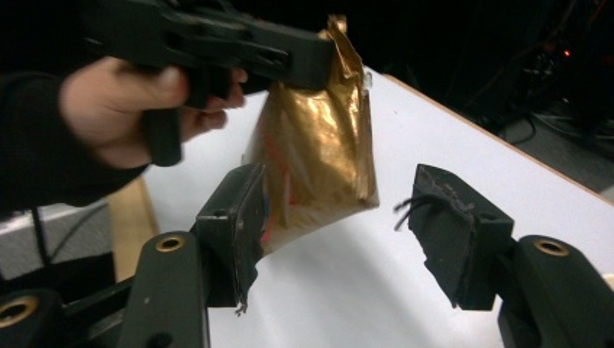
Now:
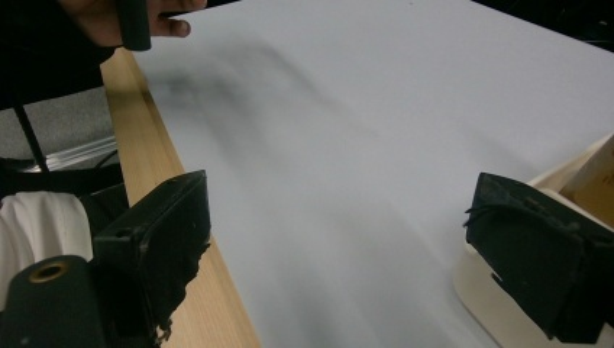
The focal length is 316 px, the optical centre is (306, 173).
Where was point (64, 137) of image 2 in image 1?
hidden
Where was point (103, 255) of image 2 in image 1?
on the gripper
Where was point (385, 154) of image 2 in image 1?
[370, 289]
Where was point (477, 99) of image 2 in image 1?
hidden
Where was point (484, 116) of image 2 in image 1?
hidden
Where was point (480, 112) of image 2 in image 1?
hidden
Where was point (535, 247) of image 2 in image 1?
on the gripper
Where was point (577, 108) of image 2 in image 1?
hidden
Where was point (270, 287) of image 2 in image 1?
out of view
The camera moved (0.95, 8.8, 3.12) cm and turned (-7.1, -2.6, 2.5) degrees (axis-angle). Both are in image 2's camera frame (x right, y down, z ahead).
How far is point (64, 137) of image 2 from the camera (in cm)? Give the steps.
Match in image 1: hidden, so can't triangulate
Depth ≈ 122.4 cm
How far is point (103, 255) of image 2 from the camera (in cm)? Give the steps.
Match in image 1: it moves with the camera, so can't triangulate
Depth ≈ 5.9 cm
